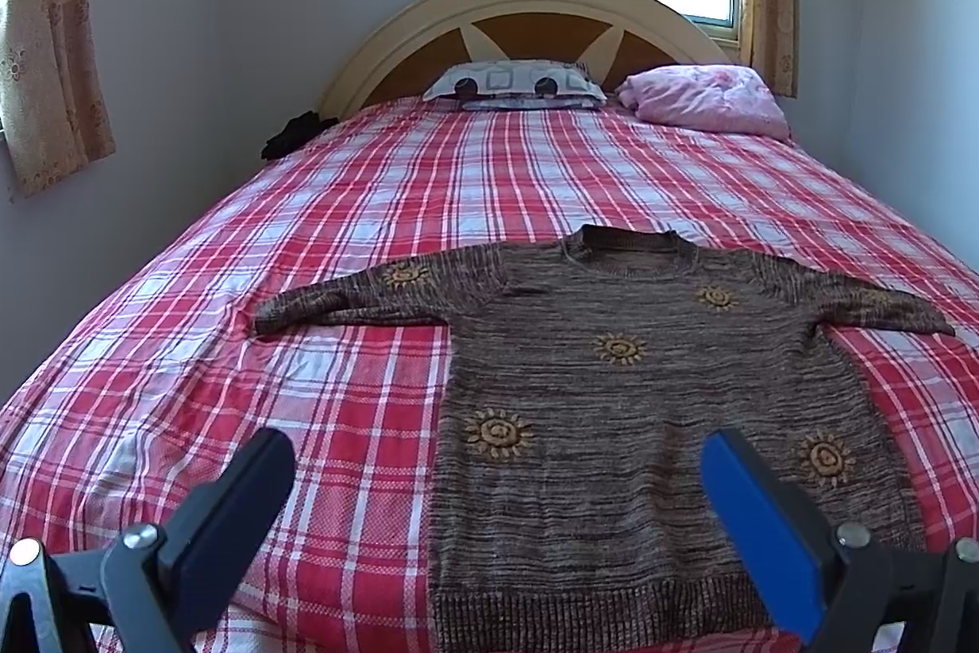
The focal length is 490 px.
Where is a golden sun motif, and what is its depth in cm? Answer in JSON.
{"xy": [498, 434], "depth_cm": 36.6}
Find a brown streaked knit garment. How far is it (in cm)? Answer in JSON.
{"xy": [603, 348], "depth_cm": 46.0}
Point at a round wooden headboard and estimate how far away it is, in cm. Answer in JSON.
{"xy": [603, 25], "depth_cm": 170.7}
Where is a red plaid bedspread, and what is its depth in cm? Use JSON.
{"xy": [140, 409], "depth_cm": 36.7}
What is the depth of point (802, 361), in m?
0.41
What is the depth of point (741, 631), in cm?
23.1
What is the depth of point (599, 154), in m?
1.11
